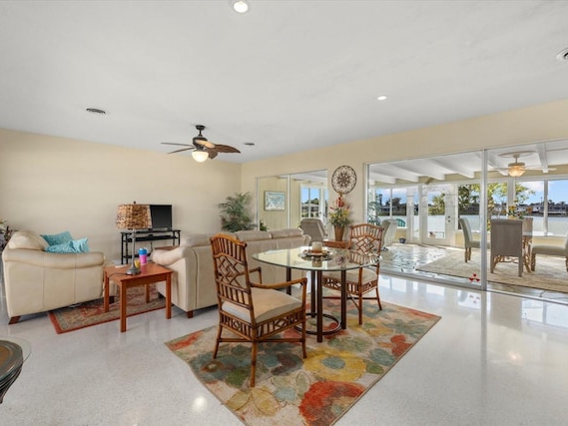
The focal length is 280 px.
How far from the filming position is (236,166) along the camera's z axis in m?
8.42

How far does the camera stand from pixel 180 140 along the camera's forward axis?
566 centimetres

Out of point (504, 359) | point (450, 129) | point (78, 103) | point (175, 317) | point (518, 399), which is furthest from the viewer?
point (450, 129)

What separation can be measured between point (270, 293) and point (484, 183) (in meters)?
3.99

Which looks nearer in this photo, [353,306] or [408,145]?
[353,306]

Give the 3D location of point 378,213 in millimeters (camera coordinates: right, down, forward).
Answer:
(2033, -1, 6024)

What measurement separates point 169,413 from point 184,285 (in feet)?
5.03

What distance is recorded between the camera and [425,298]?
12.9 ft

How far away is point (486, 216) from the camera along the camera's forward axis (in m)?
4.58

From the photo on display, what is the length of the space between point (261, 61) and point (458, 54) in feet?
6.03

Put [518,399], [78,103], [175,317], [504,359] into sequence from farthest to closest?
[78,103]
[175,317]
[504,359]
[518,399]

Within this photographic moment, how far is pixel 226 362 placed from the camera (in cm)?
222

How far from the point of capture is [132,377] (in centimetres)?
200

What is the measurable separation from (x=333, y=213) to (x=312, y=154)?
1.59m

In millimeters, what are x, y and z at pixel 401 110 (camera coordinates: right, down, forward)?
(1685, -1475, 4027)

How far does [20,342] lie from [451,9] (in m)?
3.23

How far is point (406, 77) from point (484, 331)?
2.77 meters

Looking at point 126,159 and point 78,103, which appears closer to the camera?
point 78,103

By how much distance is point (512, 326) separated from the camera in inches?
117

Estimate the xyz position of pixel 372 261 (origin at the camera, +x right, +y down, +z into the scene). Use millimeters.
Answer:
(854, 472, 2701)

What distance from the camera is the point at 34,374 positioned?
79.3 inches

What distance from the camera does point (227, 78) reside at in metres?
3.04

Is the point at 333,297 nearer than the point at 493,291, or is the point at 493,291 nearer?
the point at 333,297
